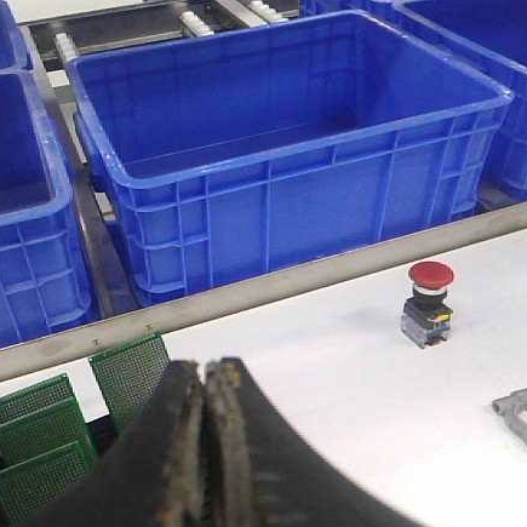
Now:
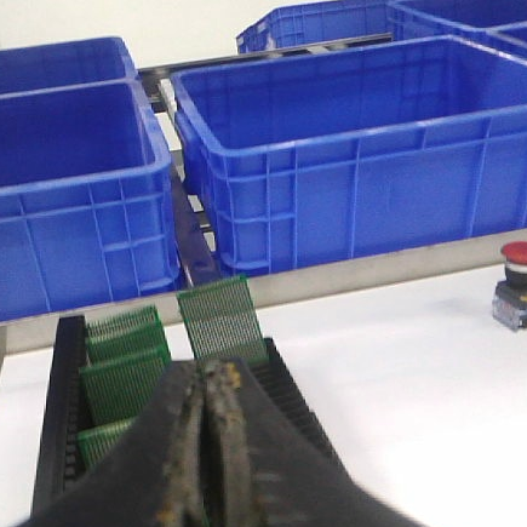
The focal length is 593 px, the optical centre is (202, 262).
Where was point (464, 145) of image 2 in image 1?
[373, 157]
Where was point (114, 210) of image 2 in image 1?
[13, 252]
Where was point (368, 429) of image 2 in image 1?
hidden
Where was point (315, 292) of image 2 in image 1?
[232, 306]
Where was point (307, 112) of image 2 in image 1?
[215, 95]
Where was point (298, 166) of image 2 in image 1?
[209, 191]
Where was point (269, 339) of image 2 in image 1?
hidden
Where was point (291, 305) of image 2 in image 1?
[209, 323]
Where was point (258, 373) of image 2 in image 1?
hidden
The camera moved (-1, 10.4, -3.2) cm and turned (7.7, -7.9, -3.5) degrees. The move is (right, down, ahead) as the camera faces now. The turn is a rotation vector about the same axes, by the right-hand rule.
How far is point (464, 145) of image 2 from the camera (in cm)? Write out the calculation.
Same point in image 1: (373, 157)
Lens distortion: small
With the camera's turn undone = (373, 157) rotated by (-7.7, 7.9, 3.5) degrees = (467, 248)
Shift in y = 248 - 145 = 103 px
Pixels from centre = 248 - 262 = -14 px
Depth = (focal length × move down - pixels from centre × move ahead) / shift = (593 × 10.4 - (-14) × (-3.2)) / 103 = (6167.2 - 44.8) / 103 = 6122.4 / 103 = 59.4 cm
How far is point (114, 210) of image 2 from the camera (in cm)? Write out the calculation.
Same point in image 1: (13, 252)
Lens distortion: small
With the camera's turn undone = (13, 252) rotated by (-7.7, 7.9, 3.5) degrees = (98, 322)
Shift in y = 322 - 210 = 112 px
Pixels from centre = 322 - 262 = 60 px
Depth = (focal length × move down - pixels from centre × move ahead) / shift = (593 × 10.4 - 60 × (-3.2)) / 112 = (6167.2 - (-192)) / 112 = 6359.2 / 112 = 56.8 cm
